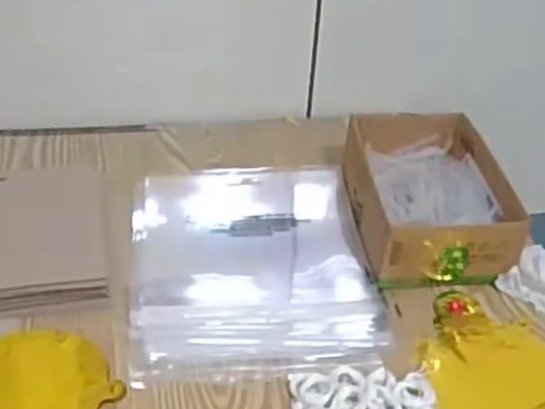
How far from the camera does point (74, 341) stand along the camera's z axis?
1.904ft

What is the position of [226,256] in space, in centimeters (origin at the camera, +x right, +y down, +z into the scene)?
(-4.2, 4.8, 69.6)

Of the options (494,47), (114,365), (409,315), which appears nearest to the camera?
(114,365)

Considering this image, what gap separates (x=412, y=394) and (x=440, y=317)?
10.7 centimetres

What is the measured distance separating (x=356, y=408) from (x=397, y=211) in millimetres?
232

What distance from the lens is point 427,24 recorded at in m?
1.109

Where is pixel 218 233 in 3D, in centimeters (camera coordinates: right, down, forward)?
(-5.1, 2.7, 71.6)

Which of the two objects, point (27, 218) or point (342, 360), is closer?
point (342, 360)

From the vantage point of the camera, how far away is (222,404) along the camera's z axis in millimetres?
556

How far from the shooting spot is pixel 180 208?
2.398ft

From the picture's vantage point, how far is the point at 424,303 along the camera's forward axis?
2.175 ft

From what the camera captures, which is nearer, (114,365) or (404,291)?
(114,365)

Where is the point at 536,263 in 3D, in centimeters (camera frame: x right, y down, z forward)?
(22.9, 5.1, 66.2)

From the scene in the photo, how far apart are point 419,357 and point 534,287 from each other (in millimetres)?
129

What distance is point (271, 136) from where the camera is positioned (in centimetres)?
87.0

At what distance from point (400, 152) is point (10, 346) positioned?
0.418 m

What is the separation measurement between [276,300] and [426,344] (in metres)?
0.130

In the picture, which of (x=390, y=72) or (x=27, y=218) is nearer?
(x=27, y=218)

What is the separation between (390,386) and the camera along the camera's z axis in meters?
0.572

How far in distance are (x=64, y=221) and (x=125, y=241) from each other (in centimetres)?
6.2

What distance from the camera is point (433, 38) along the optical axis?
1.115 m

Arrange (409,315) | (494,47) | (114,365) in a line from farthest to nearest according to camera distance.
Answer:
(494,47)
(409,315)
(114,365)

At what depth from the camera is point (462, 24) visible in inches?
43.26
